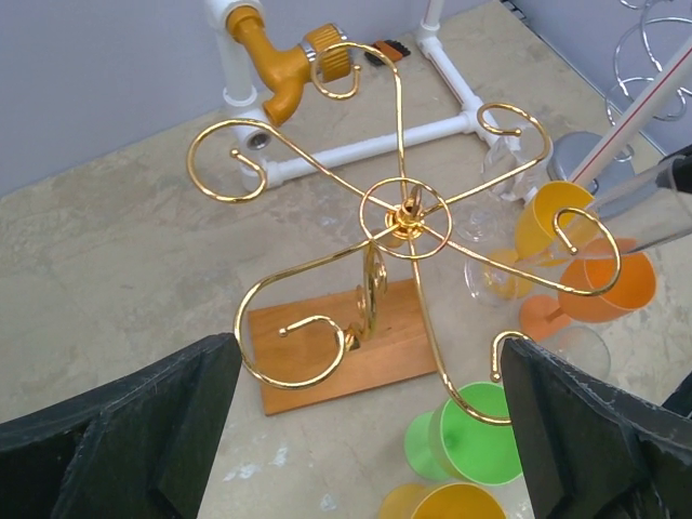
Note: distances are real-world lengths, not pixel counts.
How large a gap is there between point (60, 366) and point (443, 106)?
2.075 ft

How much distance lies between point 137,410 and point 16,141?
59.9 cm

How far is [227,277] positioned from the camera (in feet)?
1.94

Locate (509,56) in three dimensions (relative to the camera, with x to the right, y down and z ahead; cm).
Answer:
(29.8, -36.9, 82.0)

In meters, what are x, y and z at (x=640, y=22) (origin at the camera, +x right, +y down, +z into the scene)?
(0.477, -0.385, 0.707)

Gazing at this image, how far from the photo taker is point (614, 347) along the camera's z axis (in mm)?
601

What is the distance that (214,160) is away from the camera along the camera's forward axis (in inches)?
26.01

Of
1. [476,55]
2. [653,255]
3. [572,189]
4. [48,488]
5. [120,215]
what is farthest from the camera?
[476,55]

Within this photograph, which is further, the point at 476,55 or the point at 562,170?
the point at 476,55

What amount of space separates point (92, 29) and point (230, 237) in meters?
0.26

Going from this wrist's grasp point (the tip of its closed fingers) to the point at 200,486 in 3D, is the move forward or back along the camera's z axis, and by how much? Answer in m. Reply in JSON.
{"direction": "back", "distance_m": 0.025}

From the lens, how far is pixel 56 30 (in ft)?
1.63

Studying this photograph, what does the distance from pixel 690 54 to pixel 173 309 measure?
59.2 centimetres

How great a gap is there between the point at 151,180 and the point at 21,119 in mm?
147

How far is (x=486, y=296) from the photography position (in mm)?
613

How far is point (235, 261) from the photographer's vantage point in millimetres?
601

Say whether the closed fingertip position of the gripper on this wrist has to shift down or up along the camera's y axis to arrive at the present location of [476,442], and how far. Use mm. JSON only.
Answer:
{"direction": "down", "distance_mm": 141}

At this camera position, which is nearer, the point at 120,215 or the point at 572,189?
the point at 572,189

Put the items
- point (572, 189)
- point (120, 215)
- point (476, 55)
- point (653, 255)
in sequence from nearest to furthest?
1. point (572, 189)
2. point (120, 215)
3. point (653, 255)
4. point (476, 55)

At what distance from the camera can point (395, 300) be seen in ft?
1.90

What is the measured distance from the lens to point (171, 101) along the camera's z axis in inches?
25.32

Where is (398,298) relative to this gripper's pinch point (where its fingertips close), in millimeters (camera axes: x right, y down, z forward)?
(59, 24, 431)

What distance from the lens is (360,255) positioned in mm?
621

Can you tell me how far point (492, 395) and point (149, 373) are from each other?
0.36 metres

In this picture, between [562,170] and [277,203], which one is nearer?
[277,203]

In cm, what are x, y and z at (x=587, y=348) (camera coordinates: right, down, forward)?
(26.4, 9.8, 48.4)

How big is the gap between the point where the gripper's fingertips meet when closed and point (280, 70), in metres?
0.26
